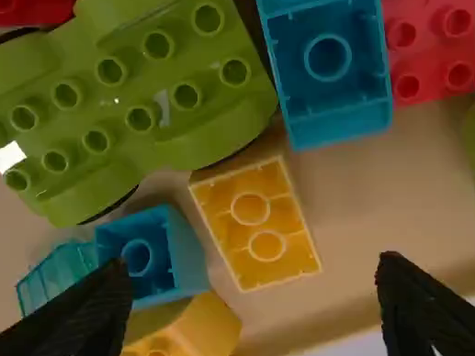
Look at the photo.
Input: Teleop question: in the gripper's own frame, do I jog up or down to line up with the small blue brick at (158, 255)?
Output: Shift down.
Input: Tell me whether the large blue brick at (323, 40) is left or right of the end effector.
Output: Right!
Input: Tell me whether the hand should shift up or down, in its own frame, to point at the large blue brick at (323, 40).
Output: Go up.
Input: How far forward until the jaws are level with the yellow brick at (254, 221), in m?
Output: 0.029 m from the fingertips.
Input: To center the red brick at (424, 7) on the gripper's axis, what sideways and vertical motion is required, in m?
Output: It's 0.051 m to the right and 0.062 m up.
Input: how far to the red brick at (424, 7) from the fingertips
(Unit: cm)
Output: About 9.2 cm.
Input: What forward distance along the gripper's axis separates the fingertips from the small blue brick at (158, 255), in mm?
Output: That'd be 32 mm.
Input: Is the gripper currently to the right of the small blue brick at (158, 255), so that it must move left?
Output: Yep
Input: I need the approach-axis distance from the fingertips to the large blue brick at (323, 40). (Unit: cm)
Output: Roughly 4.0 cm.
